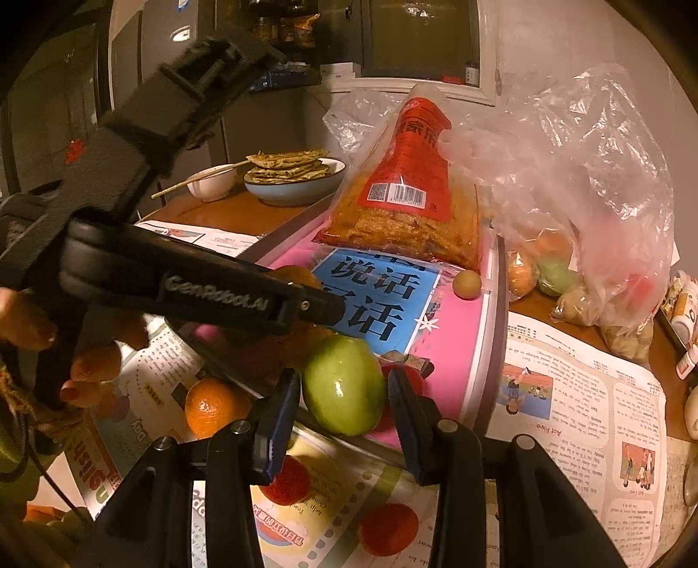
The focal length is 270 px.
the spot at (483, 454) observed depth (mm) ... 66
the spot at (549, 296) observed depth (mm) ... 241
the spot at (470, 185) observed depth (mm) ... 263
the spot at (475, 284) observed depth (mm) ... 214
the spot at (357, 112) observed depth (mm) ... 402
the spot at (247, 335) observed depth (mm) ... 192
